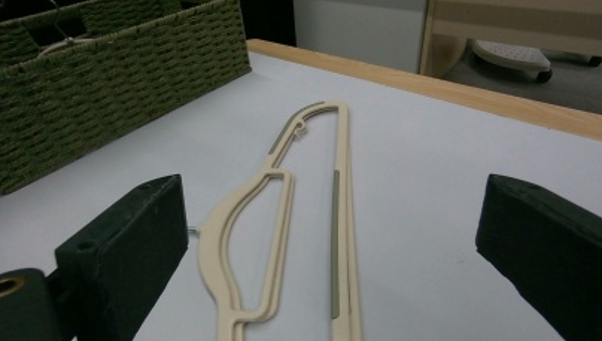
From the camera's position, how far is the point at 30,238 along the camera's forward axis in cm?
30.5

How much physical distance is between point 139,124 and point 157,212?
41.2 cm

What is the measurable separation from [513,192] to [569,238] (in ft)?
0.053

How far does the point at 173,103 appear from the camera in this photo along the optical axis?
46.3 cm

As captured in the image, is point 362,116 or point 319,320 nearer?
point 319,320

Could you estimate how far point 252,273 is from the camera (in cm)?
25.4

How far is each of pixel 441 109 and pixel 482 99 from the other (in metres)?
0.092

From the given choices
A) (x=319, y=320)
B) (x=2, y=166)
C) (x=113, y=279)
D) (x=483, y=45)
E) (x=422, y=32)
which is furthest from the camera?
(x=483, y=45)

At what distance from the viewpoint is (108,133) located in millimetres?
412

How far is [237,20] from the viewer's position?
489 millimetres

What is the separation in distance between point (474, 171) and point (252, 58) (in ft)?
1.415

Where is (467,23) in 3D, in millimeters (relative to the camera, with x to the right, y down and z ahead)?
(669, -594, 1285)

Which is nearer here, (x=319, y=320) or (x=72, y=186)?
(x=319, y=320)

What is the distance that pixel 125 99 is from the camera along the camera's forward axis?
413mm

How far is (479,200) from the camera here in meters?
0.284

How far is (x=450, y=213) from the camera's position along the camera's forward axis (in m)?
0.277

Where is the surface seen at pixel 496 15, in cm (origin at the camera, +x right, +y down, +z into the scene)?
(74.0, -58.5, 120.3)
